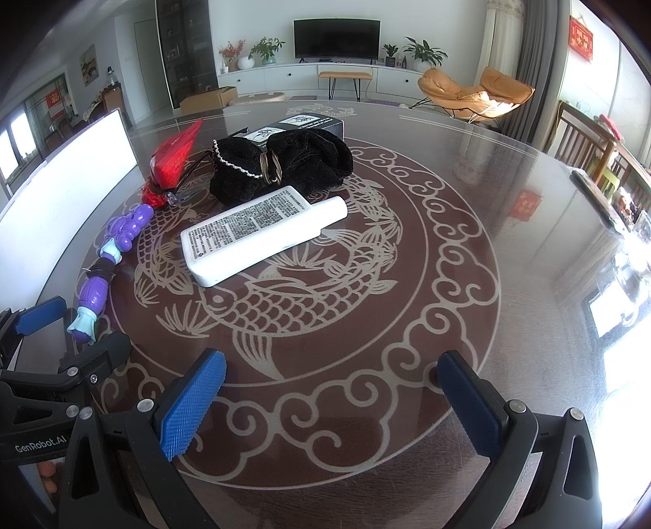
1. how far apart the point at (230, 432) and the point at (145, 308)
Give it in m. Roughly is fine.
Around 0.10 metres, point to point.
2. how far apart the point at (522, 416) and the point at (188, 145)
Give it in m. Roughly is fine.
Around 0.22 metres, point to point.
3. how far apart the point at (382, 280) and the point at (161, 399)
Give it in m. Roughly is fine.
Around 0.12 metres, point to point.
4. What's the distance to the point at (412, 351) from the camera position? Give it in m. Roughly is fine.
Roughly 0.12 metres from the viewpoint.
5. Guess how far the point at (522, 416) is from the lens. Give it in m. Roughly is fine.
Looks like 0.05 metres.
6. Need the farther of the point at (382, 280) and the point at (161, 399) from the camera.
The point at (382, 280).
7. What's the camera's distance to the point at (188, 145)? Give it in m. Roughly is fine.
Roughly 0.13 metres from the viewpoint.
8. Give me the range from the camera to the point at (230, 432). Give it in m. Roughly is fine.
It's roughly 0.09 metres from the lens.
